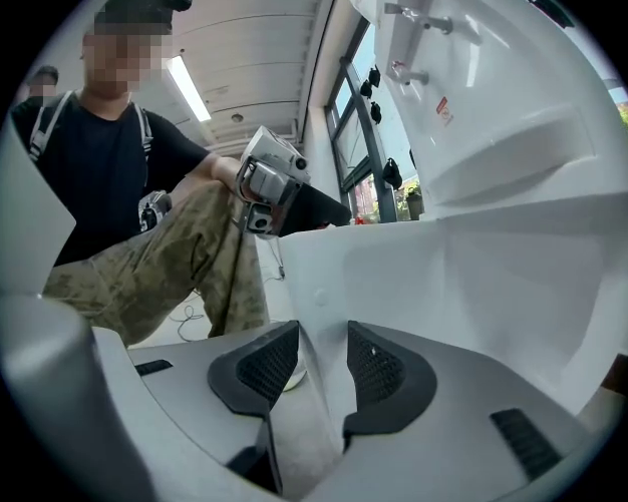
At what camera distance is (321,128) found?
204.5 centimetres

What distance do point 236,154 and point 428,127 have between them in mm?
3944

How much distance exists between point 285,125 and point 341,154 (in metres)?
1.91

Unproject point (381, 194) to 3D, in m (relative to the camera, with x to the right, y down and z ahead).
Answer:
(0.570, -0.478, 1.170)

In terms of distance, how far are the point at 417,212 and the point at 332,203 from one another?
81.6 centimetres

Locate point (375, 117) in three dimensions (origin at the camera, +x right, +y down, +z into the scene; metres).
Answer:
(0.539, -1.200, 1.032)

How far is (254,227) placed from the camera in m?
0.22

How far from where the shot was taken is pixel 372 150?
1.14 meters

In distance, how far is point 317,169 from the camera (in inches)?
86.27

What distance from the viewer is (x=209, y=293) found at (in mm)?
360

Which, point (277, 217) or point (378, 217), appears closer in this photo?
point (277, 217)

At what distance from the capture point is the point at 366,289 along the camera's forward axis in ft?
0.39

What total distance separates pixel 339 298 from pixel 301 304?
0.096ft

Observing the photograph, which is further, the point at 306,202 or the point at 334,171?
the point at 334,171

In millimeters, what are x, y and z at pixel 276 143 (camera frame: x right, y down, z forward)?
(-54, -149, 183)

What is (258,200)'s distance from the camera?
0.20m

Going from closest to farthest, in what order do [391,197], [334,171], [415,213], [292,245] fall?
[292,245] < [415,213] < [391,197] < [334,171]

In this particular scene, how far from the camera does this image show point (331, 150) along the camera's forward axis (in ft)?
6.83

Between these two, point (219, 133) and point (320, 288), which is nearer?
point (320, 288)

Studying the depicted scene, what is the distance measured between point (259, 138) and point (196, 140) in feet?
13.75

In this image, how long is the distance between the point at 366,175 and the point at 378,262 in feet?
5.34

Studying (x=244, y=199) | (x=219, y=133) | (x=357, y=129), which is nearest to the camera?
(x=244, y=199)

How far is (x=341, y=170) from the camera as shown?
202.3 centimetres
